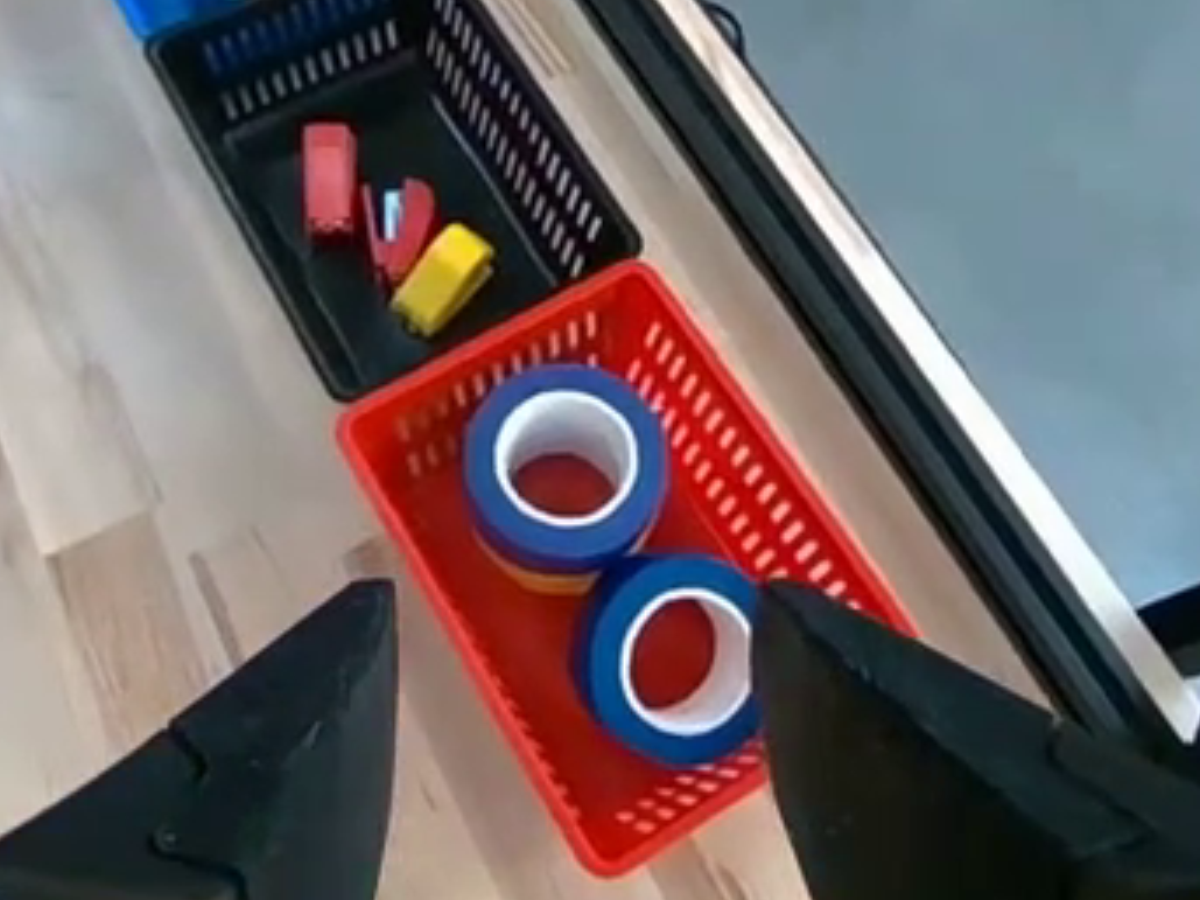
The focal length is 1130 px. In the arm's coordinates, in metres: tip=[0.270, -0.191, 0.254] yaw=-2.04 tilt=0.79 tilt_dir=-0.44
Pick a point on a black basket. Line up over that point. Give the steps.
Black basket: pixel (365, 47)
Where the gripper would land: (527, 845)
Error right in the image ~ -0.061 m
Error up in the image ~ 0.290 m
Image right, in the arm's axes = (cos(yaw), sin(yaw)) = (cos(-2.04), sin(-2.04)) = (-0.452, -0.892)
Image up, in the arm's axes = (-sin(yaw), cos(yaw)) = (0.892, -0.452)
Move = error right * image right + error up * image up = -0.061 * (-0.452, -0.892) + 0.290 * (0.892, -0.452) = (0.286, -0.077) m
New position = tip + move = (0.270, -0.191) + (0.286, -0.077) = (0.556, -0.268) m
Distance to move = sqrt(0.286**2 + (-0.077)**2) = 0.296 m
Lined up already (within 0.02 m)? 0.296 >= 0.02, so no
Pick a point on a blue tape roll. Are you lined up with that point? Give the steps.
Blue tape roll: pixel (690, 730)
Where the gripper would land: (527, 845)
Error right in the image ~ 0.048 m
Error up in the image ~ 0.030 m
Image right, in the arm's axes = (cos(yaw), sin(yaw)) = (cos(-2.04), sin(-2.04)) = (-0.452, -0.892)
Image up, in the arm's axes = (-sin(yaw), cos(yaw)) = (0.892, -0.452)
Move = error right * image right + error up * image up = 0.048 * (-0.452, -0.892) + 0.030 * (0.892, -0.452) = (0.005, -0.056) m
New position = tip + move = (0.270, -0.191) + (0.005, -0.056) = (0.275, -0.247) m
Distance to move = sqrt(0.005**2 + (-0.056)**2) = 0.056 m
Lined up (within 0.02 m)? 0.056 >= 0.02, so no
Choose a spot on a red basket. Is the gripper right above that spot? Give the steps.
Red basket: pixel (746, 513)
Where the gripper would land: (527, 845)
Error right in the image ~ 0.071 m
Error up in the image ~ 0.100 m
Image right, in the arm's axes = (cos(yaw), sin(yaw)) = (cos(-2.04), sin(-2.04)) = (-0.452, -0.892)
Image up, in the arm's axes = (-sin(yaw), cos(yaw)) = (0.892, -0.452)
Move = error right * image right + error up * image up = 0.071 * (-0.452, -0.892) + 0.100 * (0.892, -0.452) = (0.057, -0.109) m
New position = tip + move = (0.270, -0.191) + (0.057, -0.109) = (0.327, -0.300) m
Distance to move = sqrt(0.057**2 + (-0.109)**2) = 0.123 m
Lined up (within 0.02 m)? 0.123 >= 0.02, so no
